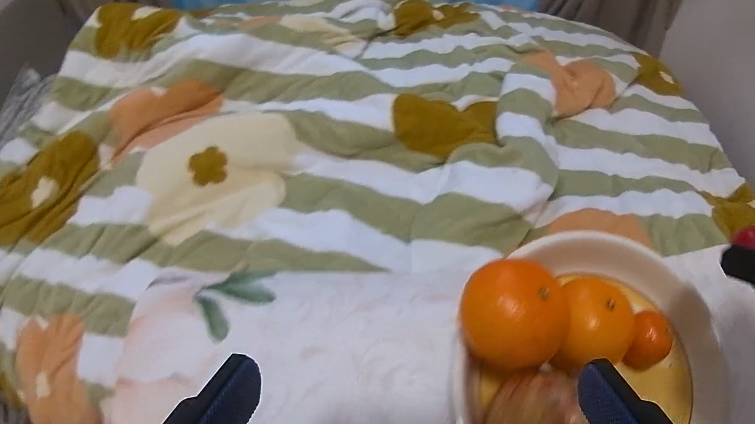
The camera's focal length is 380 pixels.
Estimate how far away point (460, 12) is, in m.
0.859
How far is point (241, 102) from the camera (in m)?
0.622
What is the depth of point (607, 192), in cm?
56.5
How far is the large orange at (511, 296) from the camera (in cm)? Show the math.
Actual size ~ 5.4 cm
Endpoints: (507, 258), (521, 368)
Size in the image = sqrt((521 - 507)**2 + (368 - 258)**2) = 111 px
Distance = focal length * actual size / size in the image = 380 * 5.4 / 111 = 18.5 cm
